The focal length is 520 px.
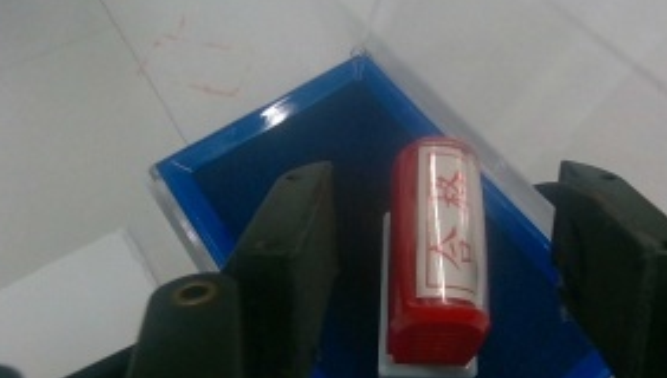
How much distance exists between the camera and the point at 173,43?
0.22 m

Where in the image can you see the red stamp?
[438,246]

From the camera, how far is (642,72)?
0.14 metres

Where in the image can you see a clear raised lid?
(632, 43)

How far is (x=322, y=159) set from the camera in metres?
0.17

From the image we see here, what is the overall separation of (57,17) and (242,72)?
0.09m

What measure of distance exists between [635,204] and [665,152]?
0.294 ft

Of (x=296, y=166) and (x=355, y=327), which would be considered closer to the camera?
(x=355, y=327)

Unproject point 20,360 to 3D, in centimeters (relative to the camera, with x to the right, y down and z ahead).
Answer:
(-8.9, 4.9, 16.2)

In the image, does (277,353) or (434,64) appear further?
(434,64)

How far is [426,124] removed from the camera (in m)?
0.17

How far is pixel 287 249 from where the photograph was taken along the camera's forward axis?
0.07 metres

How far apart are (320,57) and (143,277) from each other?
0.350 ft

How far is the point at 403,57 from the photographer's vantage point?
0.684 ft

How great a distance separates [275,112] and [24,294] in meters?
0.10

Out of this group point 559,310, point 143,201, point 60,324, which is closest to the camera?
point 559,310

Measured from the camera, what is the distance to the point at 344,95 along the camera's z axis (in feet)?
0.60

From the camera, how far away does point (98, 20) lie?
232mm

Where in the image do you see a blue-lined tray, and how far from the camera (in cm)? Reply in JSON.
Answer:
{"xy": [254, 168], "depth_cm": 17.0}

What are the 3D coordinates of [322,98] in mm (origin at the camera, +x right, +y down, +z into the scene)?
(-3, -32, 182)
